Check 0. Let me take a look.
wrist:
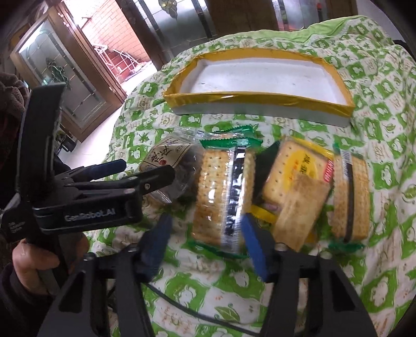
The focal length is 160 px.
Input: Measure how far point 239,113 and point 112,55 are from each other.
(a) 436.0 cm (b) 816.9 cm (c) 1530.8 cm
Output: (a)
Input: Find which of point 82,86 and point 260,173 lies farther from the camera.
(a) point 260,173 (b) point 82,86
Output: (b)
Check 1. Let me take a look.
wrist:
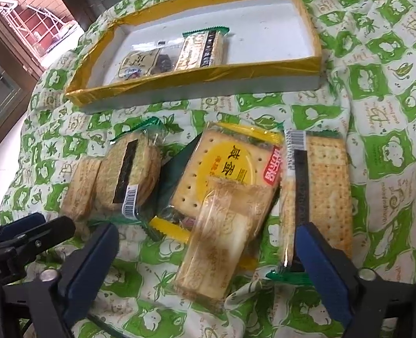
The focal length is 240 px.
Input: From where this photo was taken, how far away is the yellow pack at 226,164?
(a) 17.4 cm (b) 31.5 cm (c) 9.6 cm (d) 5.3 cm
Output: (a)
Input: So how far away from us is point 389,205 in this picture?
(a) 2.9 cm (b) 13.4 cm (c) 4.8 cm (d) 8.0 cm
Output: (b)
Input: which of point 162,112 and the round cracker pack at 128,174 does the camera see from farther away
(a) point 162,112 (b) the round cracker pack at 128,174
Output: (a)
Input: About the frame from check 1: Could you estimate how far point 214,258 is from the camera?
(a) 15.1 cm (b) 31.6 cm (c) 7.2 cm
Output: (a)
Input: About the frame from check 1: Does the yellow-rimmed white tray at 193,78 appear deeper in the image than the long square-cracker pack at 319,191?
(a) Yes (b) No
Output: (a)
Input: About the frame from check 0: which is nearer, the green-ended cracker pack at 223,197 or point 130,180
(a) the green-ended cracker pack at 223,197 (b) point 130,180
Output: (b)
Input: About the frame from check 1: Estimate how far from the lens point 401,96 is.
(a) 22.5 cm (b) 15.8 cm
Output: (b)
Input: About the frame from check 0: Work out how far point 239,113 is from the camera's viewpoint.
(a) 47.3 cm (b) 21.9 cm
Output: (b)
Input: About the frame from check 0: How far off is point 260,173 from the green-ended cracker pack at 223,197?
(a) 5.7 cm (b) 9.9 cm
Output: (a)
